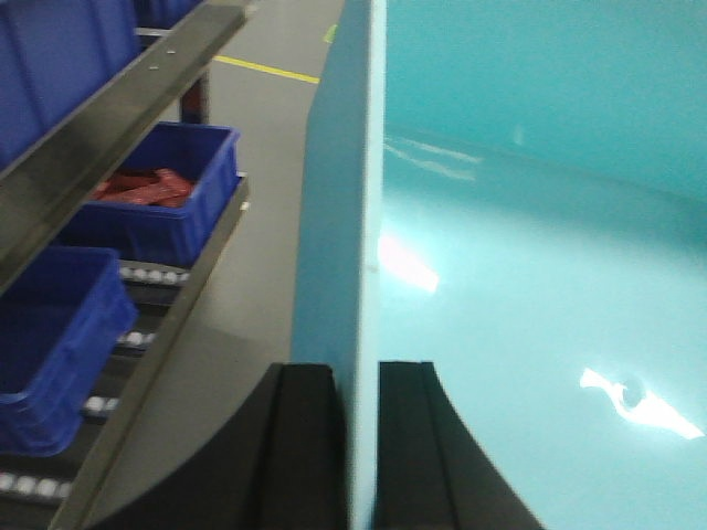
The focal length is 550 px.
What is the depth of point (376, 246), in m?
0.118
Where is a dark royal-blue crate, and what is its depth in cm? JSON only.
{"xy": [62, 46], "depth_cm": 59.0}
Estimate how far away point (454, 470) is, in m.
0.080
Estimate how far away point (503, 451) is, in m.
0.223
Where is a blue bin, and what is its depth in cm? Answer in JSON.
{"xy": [50, 308], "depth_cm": 110.6}
